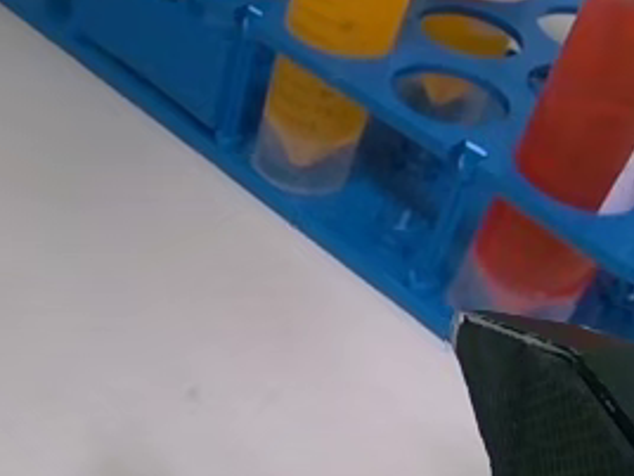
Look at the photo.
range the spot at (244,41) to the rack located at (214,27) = 0.010 meters
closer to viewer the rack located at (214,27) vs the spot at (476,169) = The spot at (476,169)
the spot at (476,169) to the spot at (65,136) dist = 0.119 meters
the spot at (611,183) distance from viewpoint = 0.209 meters
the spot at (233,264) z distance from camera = 0.246 meters
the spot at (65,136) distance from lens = 0.270 meters
